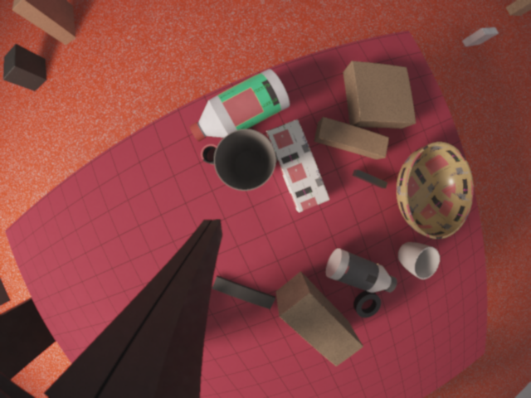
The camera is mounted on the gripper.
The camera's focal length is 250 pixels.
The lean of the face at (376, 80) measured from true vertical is 90°.
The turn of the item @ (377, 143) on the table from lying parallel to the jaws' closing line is 15°.
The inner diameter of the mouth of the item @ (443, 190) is 16.0 centimetres.
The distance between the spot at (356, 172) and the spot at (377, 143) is 6.0 centimetres.
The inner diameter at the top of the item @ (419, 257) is 5.6 centimetres.
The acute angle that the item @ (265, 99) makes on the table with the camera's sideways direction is 29°.
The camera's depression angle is 86°.
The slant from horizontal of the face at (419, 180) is 0°.
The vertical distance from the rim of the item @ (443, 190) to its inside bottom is 7.0 centimetres.
